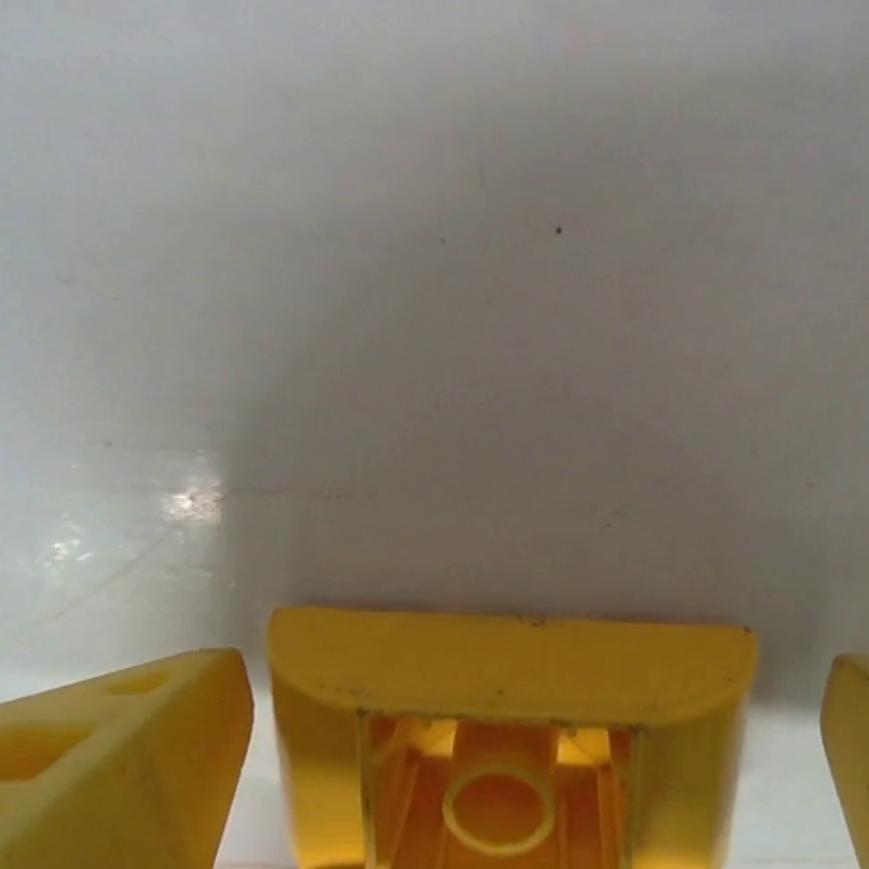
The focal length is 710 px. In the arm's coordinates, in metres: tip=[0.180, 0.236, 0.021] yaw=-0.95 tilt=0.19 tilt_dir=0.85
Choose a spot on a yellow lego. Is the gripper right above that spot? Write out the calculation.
Yellow lego: pixel (516, 661)
Spot straight below the gripper: (538, 688)
Error right in the picture ≈ -0.003 m
Error up in the picture ≈ 0.008 m
Picture right, in the arm's axes = (cos(yaw), sin(yaw)) = (cos(-0.95), sin(-0.95)) = (0.582, -0.813)
Picture up, in the arm's axes = (-sin(yaw), cos(yaw)) = (0.813, 0.582)
Move = error right × picture right + error up × picture up = -0.003 × (0.582, -0.813) + 0.008 × (0.813, 0.582) = (0.005, 0.007) m
New position = tip + move = (0.180, 0.236) + (0.005, 0.007) = (0.185, 0.243) m
Distance to move = √(0.005² + 0.007²) = 0.009 m
Lined up (within 0.02 m)? 0.009 < 0.02, so yes
